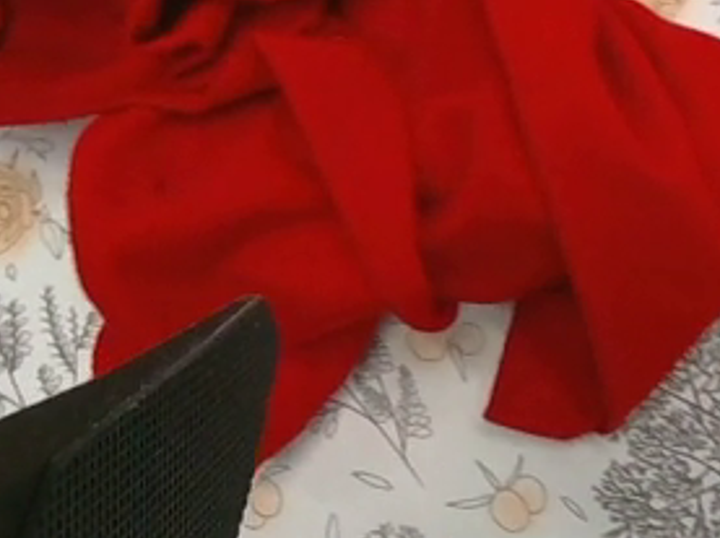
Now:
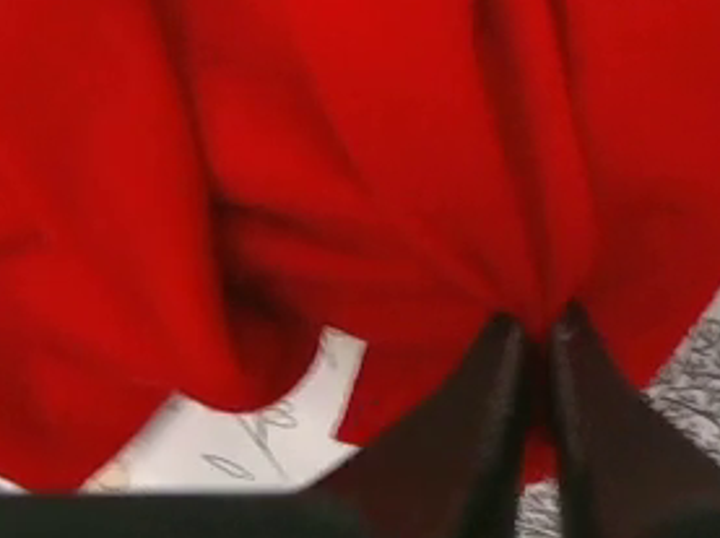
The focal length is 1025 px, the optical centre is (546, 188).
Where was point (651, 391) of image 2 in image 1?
[709, 367]
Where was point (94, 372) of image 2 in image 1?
[301, 361]
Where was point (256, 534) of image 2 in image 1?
on the gripper
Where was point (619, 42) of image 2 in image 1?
[682, 93]
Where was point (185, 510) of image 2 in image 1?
on the gripper
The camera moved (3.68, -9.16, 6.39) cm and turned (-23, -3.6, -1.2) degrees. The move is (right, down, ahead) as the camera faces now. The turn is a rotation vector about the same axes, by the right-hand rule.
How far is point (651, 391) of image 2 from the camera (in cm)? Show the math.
In image 1: (709, 367)
Lens distortion: small
Corrected for the turn = (709, 367) rotated by (23, 3.6, 1.2) degrees = (779, -47)
Disparity in y = -47 - 391 = -438 px
Pixels from centre = -47 - 188 = -235 px
Depth = (focal length * move down - pixels from centre * move ahead) / disparity = (1025 * (-9.16) - (-235) * 6.39) / (-438) = (-9389 - (-1501.65)) / (-438) = -7887.35 / (-438) = 18.0 cm
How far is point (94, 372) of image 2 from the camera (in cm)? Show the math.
In image 1: (301, 361)
Lens distortion: small
Corrected for the turn = (301, 361) rotated by (23, 3.6, 1.2) degrees = (367, -61)
Disparity in y = -61 - 372 = -433 px
Pixels from centre = -61 - 188 = -249 px
Depth = (focal length * move down - pixels from centre * move ahead) / disparity = (1025 * (-9.16) - (-249) * 6.39) / (-433) = (-9389 - (-1591.11)) / (-433) = -7797.89 / (-433) = 18.0 cm
